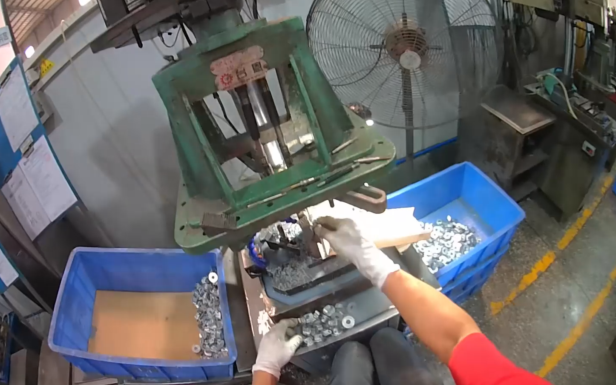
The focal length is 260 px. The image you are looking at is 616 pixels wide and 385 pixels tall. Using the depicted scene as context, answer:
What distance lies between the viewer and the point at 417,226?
634mm

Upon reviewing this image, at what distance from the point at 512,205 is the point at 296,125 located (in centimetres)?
80.6

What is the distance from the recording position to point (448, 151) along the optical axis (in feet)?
4.92

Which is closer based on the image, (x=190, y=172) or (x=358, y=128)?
(x=190, y=172)

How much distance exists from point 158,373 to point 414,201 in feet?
3.48

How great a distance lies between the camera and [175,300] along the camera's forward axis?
0.77 metres

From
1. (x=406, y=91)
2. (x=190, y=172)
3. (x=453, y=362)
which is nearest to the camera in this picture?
(x=453, y=362)

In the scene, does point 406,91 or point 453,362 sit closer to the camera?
point 453,362

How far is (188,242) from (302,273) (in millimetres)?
294

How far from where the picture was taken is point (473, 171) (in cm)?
89.9

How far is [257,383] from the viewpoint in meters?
0.39

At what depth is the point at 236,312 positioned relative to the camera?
599 millimetres

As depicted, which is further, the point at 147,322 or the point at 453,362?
the point at 147,322

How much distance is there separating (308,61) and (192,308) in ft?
2.69

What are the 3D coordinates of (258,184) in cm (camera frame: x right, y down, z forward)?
(-7.4, -1.2, 39.2)

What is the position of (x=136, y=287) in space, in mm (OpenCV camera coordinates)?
(-575, 312, 695)

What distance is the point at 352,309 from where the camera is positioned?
564 mm

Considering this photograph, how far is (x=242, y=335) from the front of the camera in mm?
551

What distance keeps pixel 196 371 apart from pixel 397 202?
88.3cm

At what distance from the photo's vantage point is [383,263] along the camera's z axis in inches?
17.08

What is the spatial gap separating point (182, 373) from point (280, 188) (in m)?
0.57

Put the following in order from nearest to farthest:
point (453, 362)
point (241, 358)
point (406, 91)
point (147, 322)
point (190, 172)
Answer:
point (453, 362) < point (190, 172) < point (241, 358) < point (147, 322) < point (406, 91)

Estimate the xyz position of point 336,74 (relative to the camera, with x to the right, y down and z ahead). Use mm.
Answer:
(113, -478, 977)
